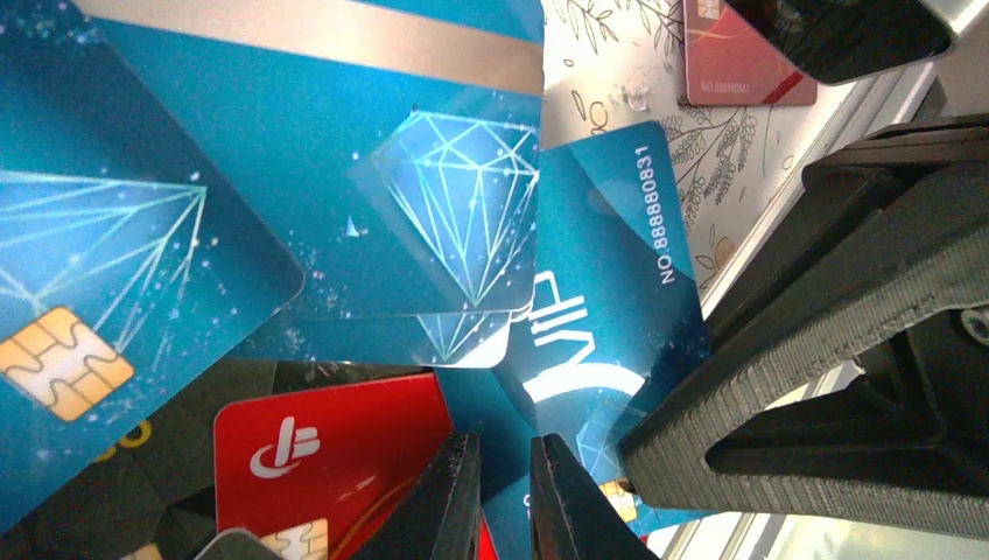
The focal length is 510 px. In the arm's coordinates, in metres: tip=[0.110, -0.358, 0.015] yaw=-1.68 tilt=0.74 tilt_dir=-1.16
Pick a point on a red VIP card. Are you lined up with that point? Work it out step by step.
Red VIP card: pixel (740, 72)
Where the gripper would land if lowered straight down: (489, 451)
Offset right in the picture: about 0.097 m
Offset up in the picture: about 0.090 m
Picture right, in the arm's axes = (cos(yaw), sin(yaw)) = (cos(-1.68), sin(-1.68)) = (-0.109, -0.994)
Picture up, in the arm's axes = (-sin(yaw), cos(yaw)) = (0.994, -0.109)
Move = offset right * picture right + offset up * picture up = 0.097 * (-0.109, -0.994) + 0.090 * (0.994, -0.109) = (0.079, -0.106) m
Goal = tip + move = (0.110, -0.358) + (0.079, -0.106) = (0.189, -0.464) m
Length of the move = sqrt(0.079^2 + (-0.106)^2) = 0.132 m
Lined up (within 0.02 m)? 0.132 >= 0.02, so no
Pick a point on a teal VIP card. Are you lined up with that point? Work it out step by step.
Teal VIP card: pixel (362, 121)
Where the gripper would land if lowered straight down: (489, 451)
Offset right in the picture: about -0.025 m
Offset up in the picture: about 0.061 m
Picture right, in the arm's axes = (cos(yaw), sin(yaw)) = (cos(-1.68), sin(-1.68)) = (-0.109, -0.994)
Picture up, in the arm's axes = (-sin(yaw), cos(yaw)) = (0.994, -0.109)
Move = offset right * picture right + offset up * picture up = -0.025 * (-0.109, -0.994) + 0.061 * (0.994, -0.109) = (0.063, 0.018) m
Goal = tip + move = (0.110, -0.358) + (0.063, 0.018) = (0.173, -0.340) m
Length of the move = sqrt(0.063^2 + 0.018^2) = 0.066 m
Lined up (within 0.02 m)? 0.066 >= 0.02, so no
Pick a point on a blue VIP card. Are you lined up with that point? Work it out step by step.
Blue VIP card: pixel (149, 271)
Where the gripper would land if lowered straight down: (489, 451)
Offset right in the picture: about -0.053 m
Offset up in the picture: about 0.039 m
Picture right, in the arm's axes = (cos(yaw), sin(yaw)) = (cos(-1.68), sin(-1.68)) = (-0.109, -0.994)
Picture up, in the arm's axes = (-sin(yaw), cos(yaw)) = (0.994, -0.109)
Move = offset right * picture right + offset up * picture up = -0.053 * (-0.109, -0.994) + 0.039 * (0.994, -0.109) = (0.045, 0.048) m
Goal = tip + move = (0.110, -0.358) + (0.045, 0.048) = (0.155, -0.310) m
Length of the move = sqrt(0.045^2 + 0.048^2) = 0.066 m
Lined up (within 0.02 m)? 0.066 >= 0.02, so no
